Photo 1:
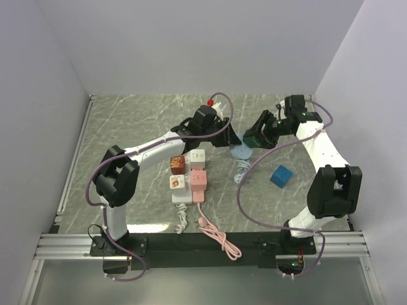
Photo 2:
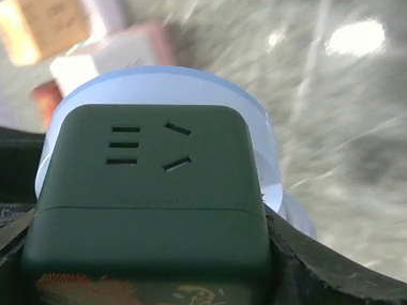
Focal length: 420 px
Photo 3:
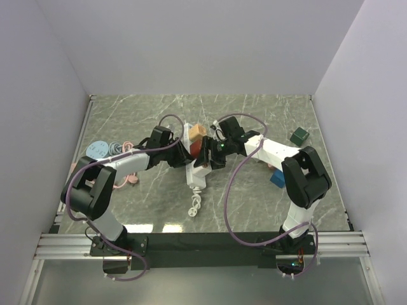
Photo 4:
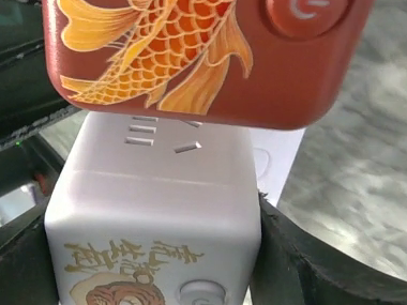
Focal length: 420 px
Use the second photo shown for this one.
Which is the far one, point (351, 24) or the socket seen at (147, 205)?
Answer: Point (351, 24) is the farther one.
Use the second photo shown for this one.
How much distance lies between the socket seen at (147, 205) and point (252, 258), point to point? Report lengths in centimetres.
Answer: About 2.6 centimetres, straight-line.
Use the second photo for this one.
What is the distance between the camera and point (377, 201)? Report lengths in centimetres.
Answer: I'd say 30.0 centimetres.
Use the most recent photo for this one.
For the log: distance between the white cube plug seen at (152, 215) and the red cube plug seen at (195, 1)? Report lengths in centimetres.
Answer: Looks like 5.4 centimetres.
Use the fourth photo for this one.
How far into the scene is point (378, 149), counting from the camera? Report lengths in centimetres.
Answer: 18.0 centimetres from the camera.
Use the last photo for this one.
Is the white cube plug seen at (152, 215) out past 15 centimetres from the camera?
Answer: no
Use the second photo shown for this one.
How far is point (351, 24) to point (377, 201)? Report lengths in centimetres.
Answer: Just about 12.5 centimetres.
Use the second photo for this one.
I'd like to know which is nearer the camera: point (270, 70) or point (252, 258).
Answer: Point (252, 258) is closer.
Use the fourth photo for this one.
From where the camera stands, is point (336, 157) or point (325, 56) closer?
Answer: Point (325, 56) is nearer.
